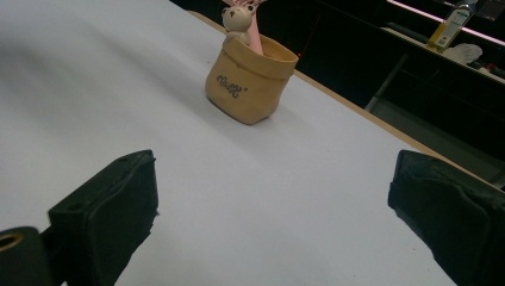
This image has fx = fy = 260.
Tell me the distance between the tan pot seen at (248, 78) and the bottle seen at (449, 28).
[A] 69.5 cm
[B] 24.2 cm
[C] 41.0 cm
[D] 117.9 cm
[D]
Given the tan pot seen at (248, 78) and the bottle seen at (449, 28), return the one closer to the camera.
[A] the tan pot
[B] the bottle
[A]
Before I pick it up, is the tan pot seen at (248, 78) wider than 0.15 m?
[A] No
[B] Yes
[A]
